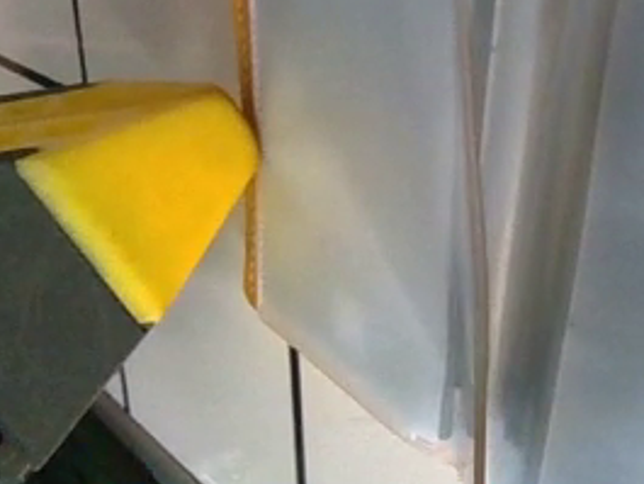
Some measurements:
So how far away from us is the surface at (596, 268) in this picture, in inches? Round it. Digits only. 5
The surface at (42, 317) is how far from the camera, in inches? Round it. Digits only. 7
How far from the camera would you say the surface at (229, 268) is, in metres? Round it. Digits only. 0.22
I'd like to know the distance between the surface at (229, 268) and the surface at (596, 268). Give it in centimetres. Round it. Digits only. 12
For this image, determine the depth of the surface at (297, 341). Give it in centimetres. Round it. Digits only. 19
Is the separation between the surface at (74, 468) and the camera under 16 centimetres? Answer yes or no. No.
